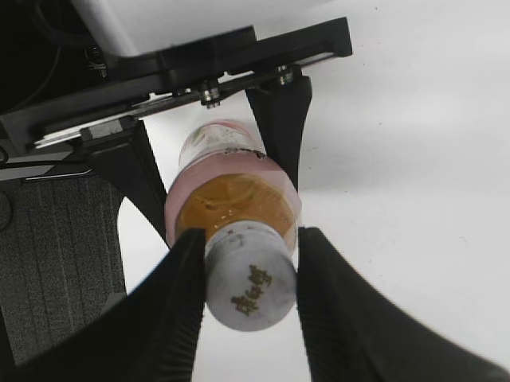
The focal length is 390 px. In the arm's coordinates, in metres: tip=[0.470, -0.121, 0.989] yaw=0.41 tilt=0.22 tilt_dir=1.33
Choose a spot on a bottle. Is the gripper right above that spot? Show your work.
Bottle: at (231, 191)
Spot straight below the gripper: (253, 257)
Gap right in the image ≈ -0.003 m
Gap up in the image ≈ 0.011 m
Image right, in the arm's axes = (cos(yaw), sin(yaw)) = (cos(0.41), sin(0.41)) = (0.917, 0.399)
Image up, in the arm's axes = (-sin(yaw), cos(yaw)) = (-0.399, 0.917)
Move = gap right × image right + gap up × image up = -0.003 × (0.917, 0.399) + 0.011 × (-0.399, 0.917) = (-0.007, 0.009) m
Target = tip + move = (0.470, -0.121) + (-0.007, 0.009) = (0.463, -0.112) m
Distance to move = √((-0.007)² + 0.009²) = 0.011 m
Lined up (within 0.02 m)? 0.011 < 0.02, so yes
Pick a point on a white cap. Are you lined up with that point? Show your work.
White cap: at (249, 286)
Spot straight below the gripper: (253, 257)
Gap right in the image ≈ -0.001 m
Gap up in the image ≈ -0.006 m
Image right, in the arm's axes = (cos(yaw), sin(yaw)) = (cos(0.41), sin(0.41)) = (0.917, 0.399)
Image up, in the arm's axes = (-sin(yaw), cos(yaw)) = (-0.399, 0.917)
Move = gap right × image right + gap up × image up = -0.001 × (0.917, 0.399) + (-0.006) × (-0.399, 0.917) = (0.001, -0.006) m
Target = tip + move = (0.470, -0.121) + (0.001, -0.006) = (0.471, -0.127) m
Distance to move = √(0.001² + (-0.006)²) = 0.006 m
Lined up (within 0.02 m)? 0.006 < 0.02, so yes
